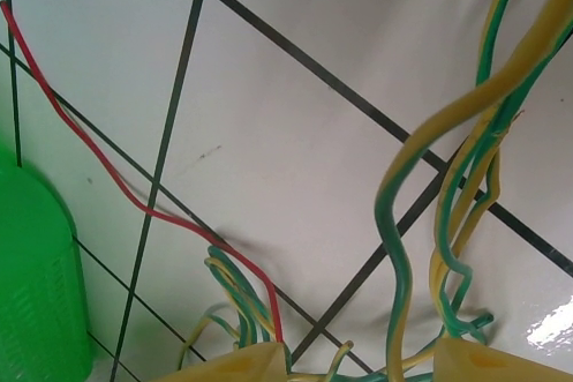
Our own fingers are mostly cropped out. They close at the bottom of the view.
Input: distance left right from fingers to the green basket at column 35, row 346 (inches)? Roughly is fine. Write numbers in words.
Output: seven inches left
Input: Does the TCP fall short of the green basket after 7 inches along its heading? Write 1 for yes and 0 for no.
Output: 0
